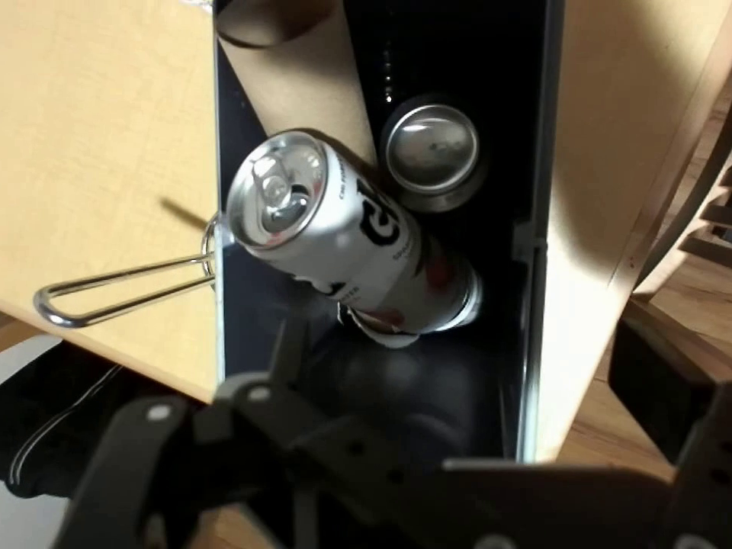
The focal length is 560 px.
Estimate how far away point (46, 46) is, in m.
0.67
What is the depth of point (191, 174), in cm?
64.8
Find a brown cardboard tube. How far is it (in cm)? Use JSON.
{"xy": [319, 84], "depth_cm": 23.6}
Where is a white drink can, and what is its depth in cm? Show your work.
Pixel: (357, 236)
Opposite edges: (322, 293), (388, 197)
Span in the image = sqrt((388 - 322)^2 + (293 - 197)^2) = 116 px
Real span ≈ 5.6 cm
Depth = focal length * real span / span in the image = 560 * 5.6 / 116 = 27.0 cm
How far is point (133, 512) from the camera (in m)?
0.08
